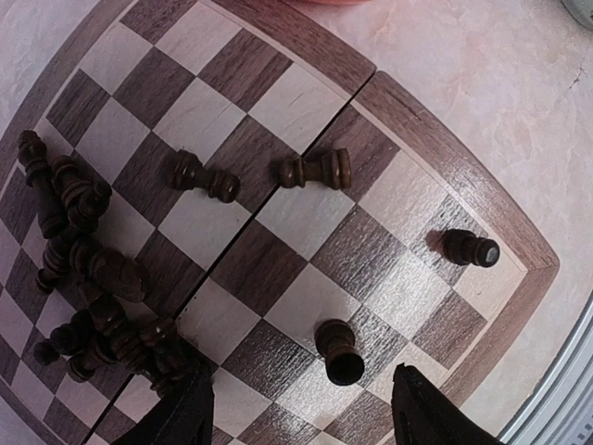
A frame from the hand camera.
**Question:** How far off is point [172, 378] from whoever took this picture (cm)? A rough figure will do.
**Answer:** Approx. 12 cm

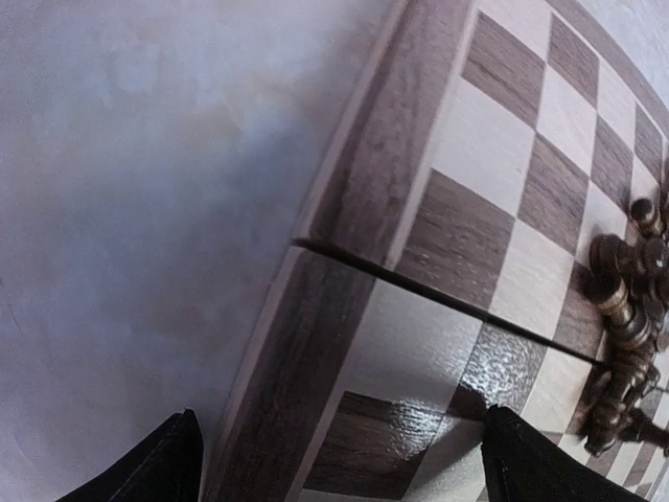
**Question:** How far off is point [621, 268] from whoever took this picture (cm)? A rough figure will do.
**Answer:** Approx. 10 cm

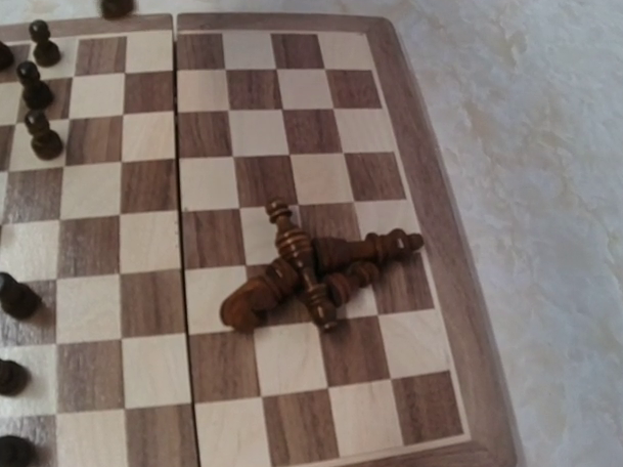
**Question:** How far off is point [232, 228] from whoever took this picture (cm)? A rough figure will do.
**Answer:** Approx. 25 cm

